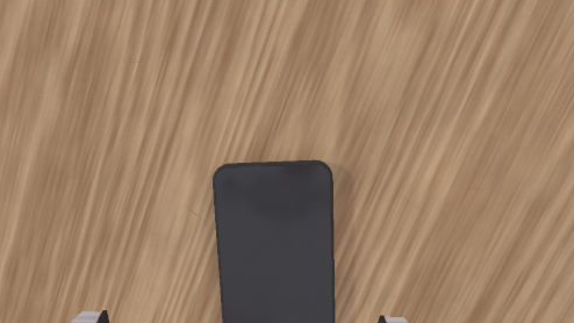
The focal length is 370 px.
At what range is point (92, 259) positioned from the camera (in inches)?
9.49

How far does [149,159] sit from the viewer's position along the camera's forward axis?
0.232 metres

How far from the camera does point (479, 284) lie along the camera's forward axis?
0.243 meters

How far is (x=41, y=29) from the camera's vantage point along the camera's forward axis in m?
0.222

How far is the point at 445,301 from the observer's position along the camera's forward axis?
0.244m

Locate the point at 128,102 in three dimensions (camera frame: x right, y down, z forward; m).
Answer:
(-0.099, -0.036, 0.228)

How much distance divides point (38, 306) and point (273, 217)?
17.9 centimetres

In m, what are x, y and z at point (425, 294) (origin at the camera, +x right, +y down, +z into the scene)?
(0.089, 0.086, 0.244)

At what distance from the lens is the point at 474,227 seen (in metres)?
0.238

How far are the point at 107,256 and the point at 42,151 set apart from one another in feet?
0.262

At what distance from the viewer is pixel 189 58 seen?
224mm

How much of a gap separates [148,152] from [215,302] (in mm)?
109

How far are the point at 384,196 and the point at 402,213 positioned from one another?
1.6cm

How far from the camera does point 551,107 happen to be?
0.749 ft
